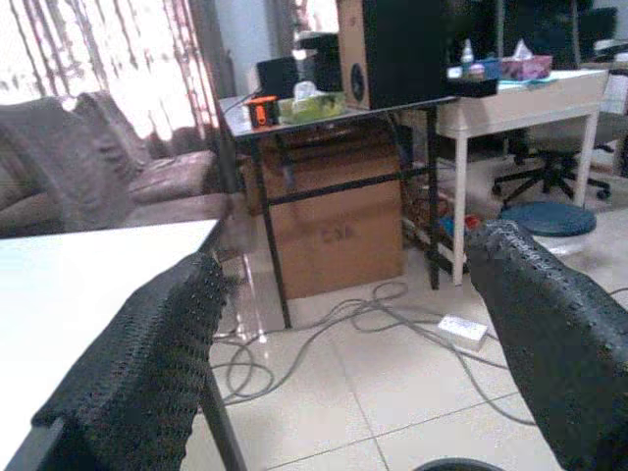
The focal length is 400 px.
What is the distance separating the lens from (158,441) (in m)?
0.066

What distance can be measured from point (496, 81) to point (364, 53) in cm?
37.7

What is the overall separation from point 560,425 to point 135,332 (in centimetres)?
7.3

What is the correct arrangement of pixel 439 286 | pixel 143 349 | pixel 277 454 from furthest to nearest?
pixel 439 286 → pixel 277 454 → pixel 143 349

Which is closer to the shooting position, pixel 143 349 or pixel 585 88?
pixel 143 349

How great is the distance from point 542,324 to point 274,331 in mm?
1358

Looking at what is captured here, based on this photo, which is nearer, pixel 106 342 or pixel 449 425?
pixel 106 342

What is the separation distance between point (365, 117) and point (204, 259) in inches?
45.66

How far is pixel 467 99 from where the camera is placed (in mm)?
1235

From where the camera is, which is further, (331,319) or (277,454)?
(331,319)

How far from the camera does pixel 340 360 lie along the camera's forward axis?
1213 millimetres

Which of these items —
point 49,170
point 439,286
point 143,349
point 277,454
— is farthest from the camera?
point 439,286

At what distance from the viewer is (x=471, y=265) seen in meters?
0.100

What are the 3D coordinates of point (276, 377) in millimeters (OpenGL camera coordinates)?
(-124, -422, -1185)

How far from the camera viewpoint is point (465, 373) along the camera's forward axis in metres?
1.113

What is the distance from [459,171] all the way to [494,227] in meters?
1.304

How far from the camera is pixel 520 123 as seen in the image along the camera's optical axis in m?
1.326

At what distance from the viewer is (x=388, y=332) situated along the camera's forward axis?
130.0cm

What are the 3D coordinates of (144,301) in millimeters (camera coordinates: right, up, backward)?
(-32, -12, -73)

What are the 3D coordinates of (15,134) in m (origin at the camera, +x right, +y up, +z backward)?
(-0.858, 0.283, -1.127)

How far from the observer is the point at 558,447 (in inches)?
2.77

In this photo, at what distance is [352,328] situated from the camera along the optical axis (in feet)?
4.402

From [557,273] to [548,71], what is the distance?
1482 mm
